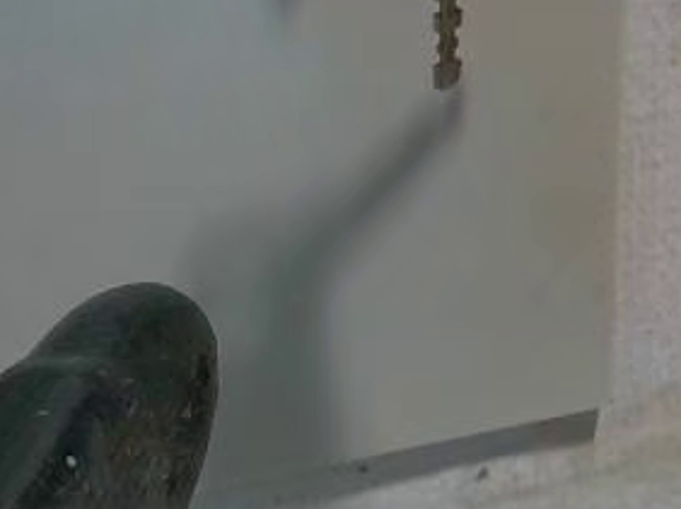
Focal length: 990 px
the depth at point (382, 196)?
about 0.227 meters
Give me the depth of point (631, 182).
about 0.246 meters
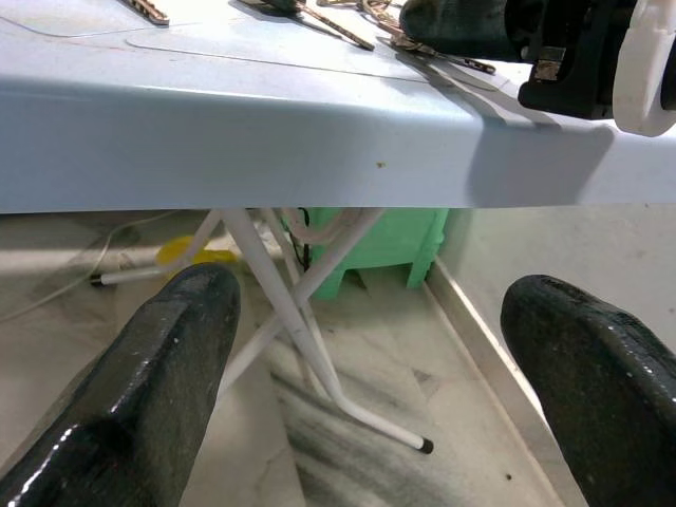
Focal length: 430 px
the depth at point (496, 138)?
about 0.170 meters
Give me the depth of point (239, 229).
about 0.428 meters
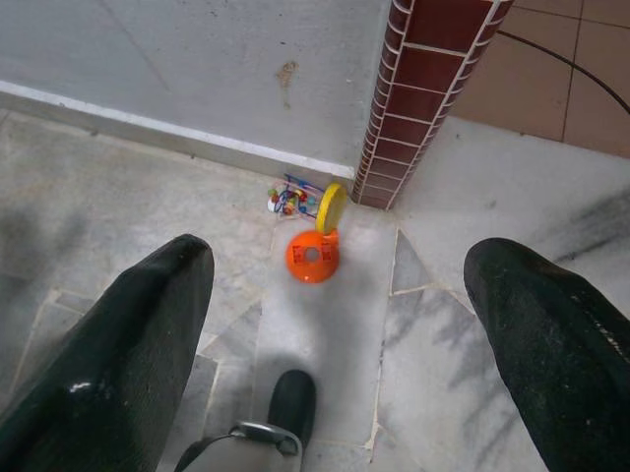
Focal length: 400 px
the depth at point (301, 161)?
about 0.625 meters
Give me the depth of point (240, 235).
about 0.696 meters
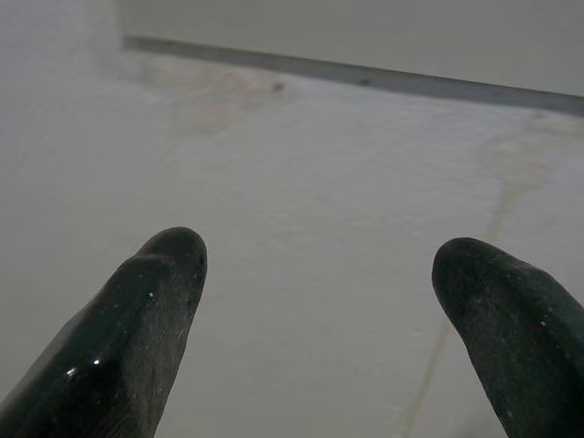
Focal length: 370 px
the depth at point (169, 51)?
about 0.211 meters
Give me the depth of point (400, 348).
about 0.348 meters
